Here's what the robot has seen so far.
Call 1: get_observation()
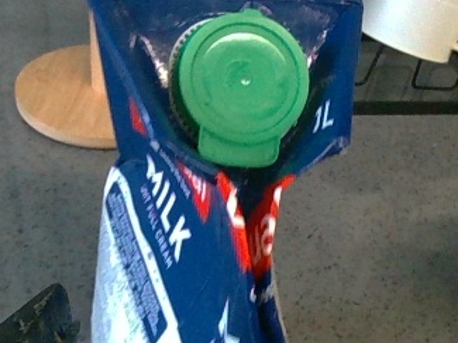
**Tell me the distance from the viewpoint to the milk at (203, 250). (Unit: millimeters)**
145 mm.

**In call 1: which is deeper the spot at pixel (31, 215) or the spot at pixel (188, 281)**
The spot at pixel (31, 215).

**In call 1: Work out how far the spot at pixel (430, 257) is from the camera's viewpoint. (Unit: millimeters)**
347 mm.

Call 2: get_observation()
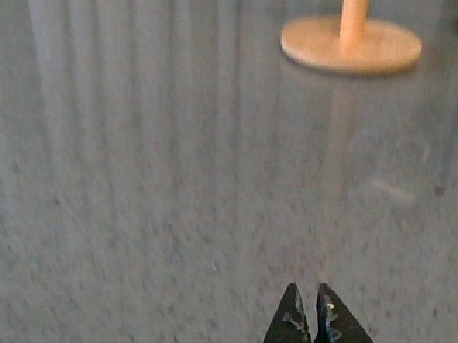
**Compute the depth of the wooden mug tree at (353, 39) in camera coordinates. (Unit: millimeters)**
498 mm.

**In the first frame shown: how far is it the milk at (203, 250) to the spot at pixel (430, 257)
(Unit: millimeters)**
244 mm.

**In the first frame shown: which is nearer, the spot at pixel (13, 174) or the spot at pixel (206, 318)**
The spot at pixel (206, 318).

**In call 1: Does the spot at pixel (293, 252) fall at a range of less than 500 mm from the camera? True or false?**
True.

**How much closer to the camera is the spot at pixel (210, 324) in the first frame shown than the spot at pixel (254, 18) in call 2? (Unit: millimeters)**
457 mm.

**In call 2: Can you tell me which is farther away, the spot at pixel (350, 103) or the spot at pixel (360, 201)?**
The spot at pixel (350, 103).

